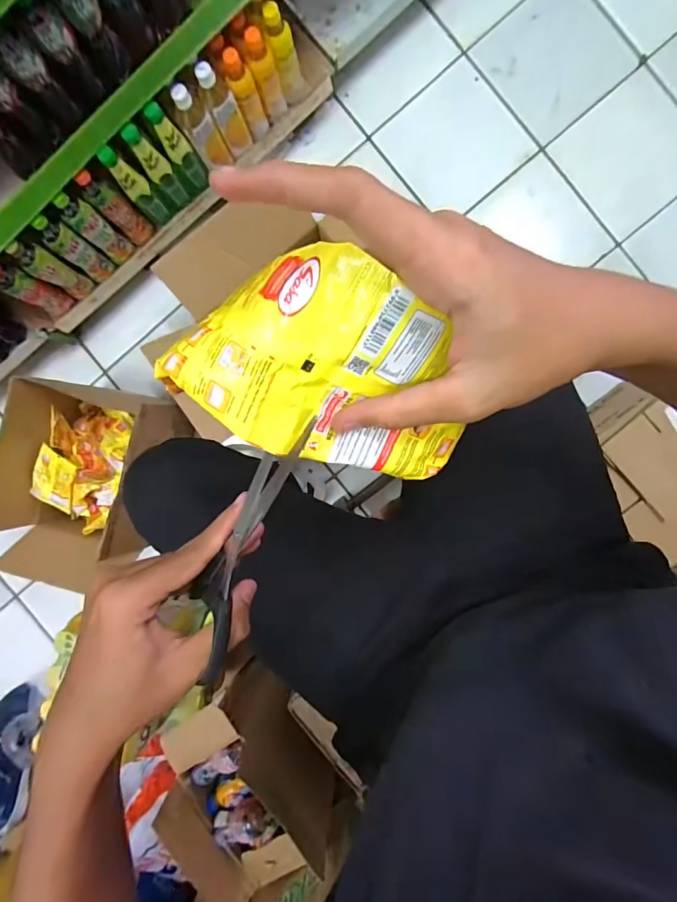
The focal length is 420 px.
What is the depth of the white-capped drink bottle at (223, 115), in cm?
86.7
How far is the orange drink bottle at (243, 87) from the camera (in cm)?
87.1
